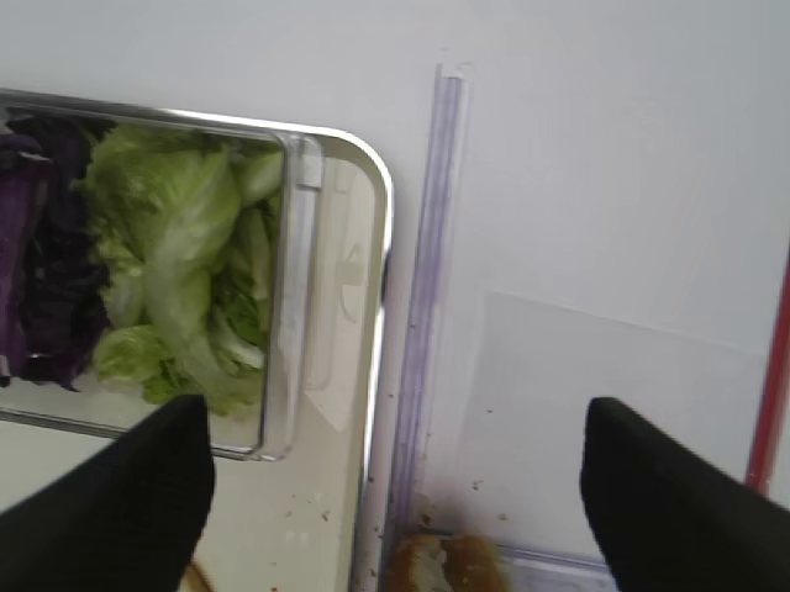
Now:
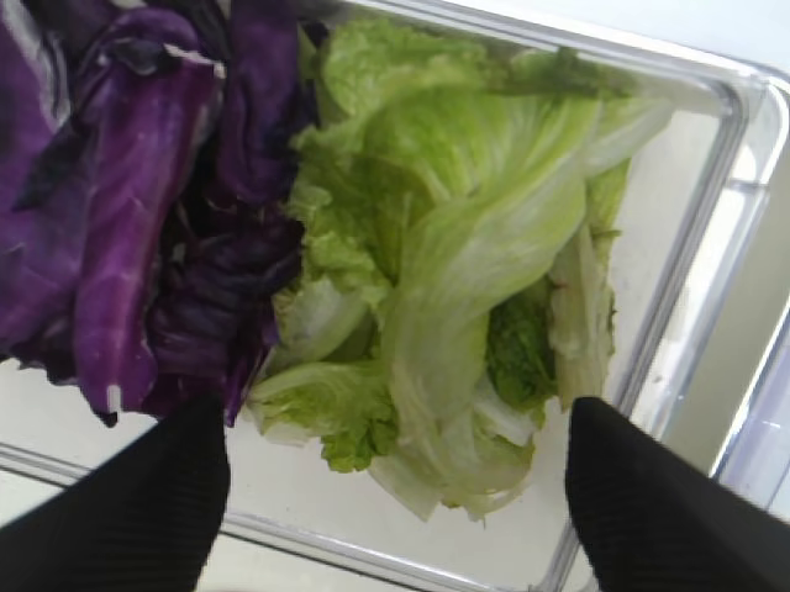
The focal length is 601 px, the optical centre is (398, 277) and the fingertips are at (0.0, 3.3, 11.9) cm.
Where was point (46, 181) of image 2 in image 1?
out of view
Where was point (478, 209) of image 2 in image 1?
[175, 212]
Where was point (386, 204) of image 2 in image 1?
[134, 219]
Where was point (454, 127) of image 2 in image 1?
[163, 174]
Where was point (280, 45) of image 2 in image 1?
[72, 144]
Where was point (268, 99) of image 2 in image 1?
[67, 172]
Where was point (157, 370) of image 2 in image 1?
[26, 343]
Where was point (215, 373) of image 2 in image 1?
[65, 342]
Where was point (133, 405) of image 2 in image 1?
[16, 368]
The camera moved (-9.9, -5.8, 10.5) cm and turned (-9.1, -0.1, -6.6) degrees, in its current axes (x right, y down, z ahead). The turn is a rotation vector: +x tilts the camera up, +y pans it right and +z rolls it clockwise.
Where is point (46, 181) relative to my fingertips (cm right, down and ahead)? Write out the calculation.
Match in image 1: out of view, so can't triangulate
Depth by eye ≈ 15.4 cm
Right of the camera = (x − centre x) × depth / focal length = (46 − 398) × 15.4 / 601 = -9.0 cm
Down from the camera = (y − centre y) × depth / focal length = (181 − 277) × 15.4 / 601 = -2.5 cm
From the fingertips = (right, down, depth) − fingertips = (-9.0, -2.5, 15.4) − (0.0, 3.3, 11.9) = (-9.0, -5.8, 3.5) cm
Between the fingers? no
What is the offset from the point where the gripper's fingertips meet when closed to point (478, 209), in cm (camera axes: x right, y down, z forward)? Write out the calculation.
Match in image 1: (175, 212)
Lens distortion: small
With the camera's turn undone = (175, 212) rotated by (9.1, 0.1, 6.6) degrees = (183, 87)
Shift in x = 183 − 478 = -295 px
Pixels from centre = 183 − 398 = -215 px
Depth = (focal length × move right − pixels from centre × move ahead) / shift = (601 × (-9.9) − (-215) × 10.5) / (-295) = (-5949.9 − (-2257.5)) / (-295) = -3692.4 / (-295) = 12.5 cm
Right of the camera = (x − centre x) × depth / focal length = (478 − 398) × 12.5 / 601 = 1.7 cm
Down from the camera = (y − centre y) × depth / focal length = (209 − 277) × 12.5 / 601 = -1.4 cm
From the fingertips = (right, down, depth) − fingertips = (1.7, -1.4, 12.5) − (0.0, 3.3, 11.9) = (1.7, -4.7, 0.6) cm
Between the fingers? no
